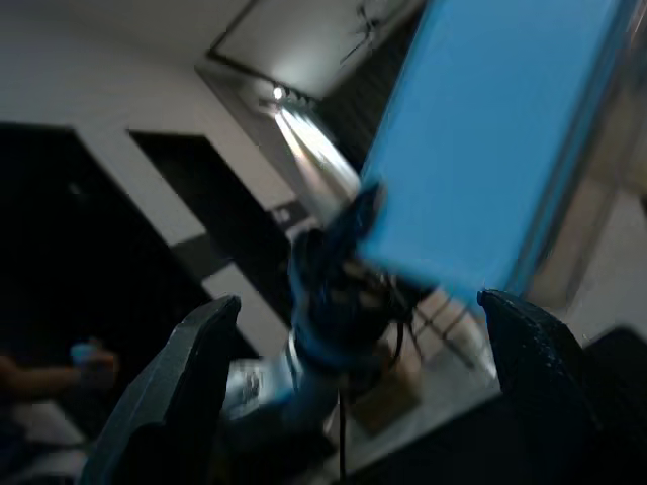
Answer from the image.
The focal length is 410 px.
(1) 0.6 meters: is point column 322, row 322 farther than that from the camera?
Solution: No.
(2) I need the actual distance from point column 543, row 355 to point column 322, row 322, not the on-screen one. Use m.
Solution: 0.21
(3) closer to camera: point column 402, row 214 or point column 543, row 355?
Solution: point column 543, row 355
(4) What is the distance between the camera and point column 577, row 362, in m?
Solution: 0.07
